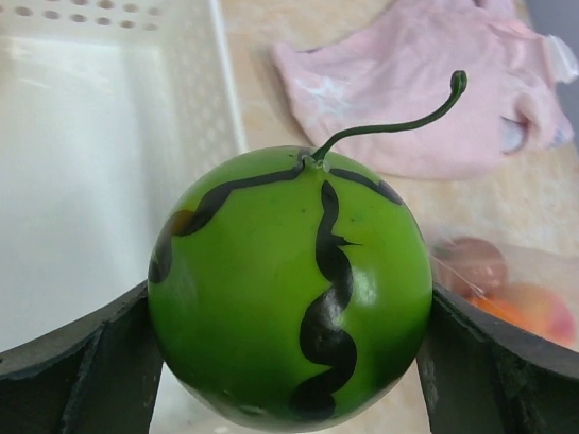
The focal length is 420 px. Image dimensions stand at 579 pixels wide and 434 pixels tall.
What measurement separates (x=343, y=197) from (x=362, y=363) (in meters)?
0.038

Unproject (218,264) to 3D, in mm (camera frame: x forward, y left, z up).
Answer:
(91, 16, -11)

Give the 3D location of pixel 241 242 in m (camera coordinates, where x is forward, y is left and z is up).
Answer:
(0.091, 0.010, -0.006)

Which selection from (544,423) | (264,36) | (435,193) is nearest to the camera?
(544,423)

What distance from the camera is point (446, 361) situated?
0.354ft

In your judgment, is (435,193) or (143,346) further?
(435,193)

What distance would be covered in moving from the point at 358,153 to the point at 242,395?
0.290 meters

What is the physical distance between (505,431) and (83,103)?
0.938 feet

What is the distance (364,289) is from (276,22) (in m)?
0.337

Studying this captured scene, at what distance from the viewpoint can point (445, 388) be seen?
10.9cm

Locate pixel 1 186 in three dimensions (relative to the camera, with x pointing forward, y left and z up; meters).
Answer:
(0.238, 0.166, 0.018)

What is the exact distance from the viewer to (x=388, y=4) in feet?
1.487

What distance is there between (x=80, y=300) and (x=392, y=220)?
21.3cm

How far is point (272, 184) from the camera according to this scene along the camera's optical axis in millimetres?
99

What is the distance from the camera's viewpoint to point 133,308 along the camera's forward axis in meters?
0.111

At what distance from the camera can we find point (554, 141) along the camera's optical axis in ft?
1.624

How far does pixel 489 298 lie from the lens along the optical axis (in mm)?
368

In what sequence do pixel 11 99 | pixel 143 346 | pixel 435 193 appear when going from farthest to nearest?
pixel 435 193 > pixel 11 99 > pixel 143 346

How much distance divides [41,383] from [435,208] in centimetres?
40.2

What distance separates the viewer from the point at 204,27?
25.2 centimetres

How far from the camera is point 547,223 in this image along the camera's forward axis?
52.1cm

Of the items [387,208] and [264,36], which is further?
[264,36]

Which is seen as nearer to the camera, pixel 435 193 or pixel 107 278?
pixel 107 278
